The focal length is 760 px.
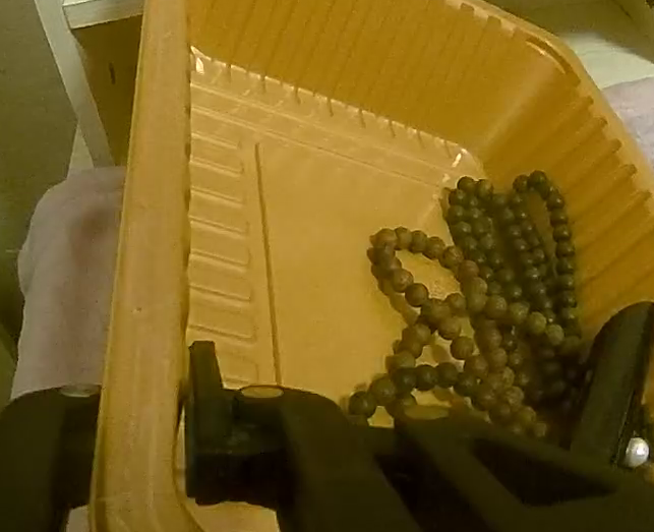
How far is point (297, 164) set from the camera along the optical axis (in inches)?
11.08

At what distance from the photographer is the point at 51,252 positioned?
1.115 feet

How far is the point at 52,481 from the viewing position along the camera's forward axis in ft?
0.258

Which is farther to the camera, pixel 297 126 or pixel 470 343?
pixel 297 126

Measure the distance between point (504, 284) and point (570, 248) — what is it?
33mm

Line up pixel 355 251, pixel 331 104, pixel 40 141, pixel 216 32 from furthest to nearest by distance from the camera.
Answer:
pixel 40 141, pixel 331 104, pixel 216 32, pixel 355 251

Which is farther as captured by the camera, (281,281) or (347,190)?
(347,190)

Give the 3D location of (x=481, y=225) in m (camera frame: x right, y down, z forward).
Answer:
(0.063, -0.015, 0.301)

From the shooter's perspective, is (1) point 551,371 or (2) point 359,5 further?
(2) point 359,5

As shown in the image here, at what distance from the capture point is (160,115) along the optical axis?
155mm

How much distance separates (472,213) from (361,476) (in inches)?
9.20

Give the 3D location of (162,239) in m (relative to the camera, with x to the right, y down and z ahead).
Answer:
(-0.029, -0.005, 0.131)

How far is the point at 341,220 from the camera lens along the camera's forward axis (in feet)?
0.895

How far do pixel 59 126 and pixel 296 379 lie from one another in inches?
13.11

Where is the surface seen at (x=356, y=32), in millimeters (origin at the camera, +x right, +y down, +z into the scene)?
(14, -99, 313)

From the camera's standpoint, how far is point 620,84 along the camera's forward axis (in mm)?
385

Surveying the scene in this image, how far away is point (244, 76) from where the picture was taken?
0.305 metres

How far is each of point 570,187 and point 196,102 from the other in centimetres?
16.1

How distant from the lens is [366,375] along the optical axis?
8.98 inches

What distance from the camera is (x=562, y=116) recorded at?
12.94 inches

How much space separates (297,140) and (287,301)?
0.086 metres

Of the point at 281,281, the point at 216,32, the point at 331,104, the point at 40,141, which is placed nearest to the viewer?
the point at 281,281
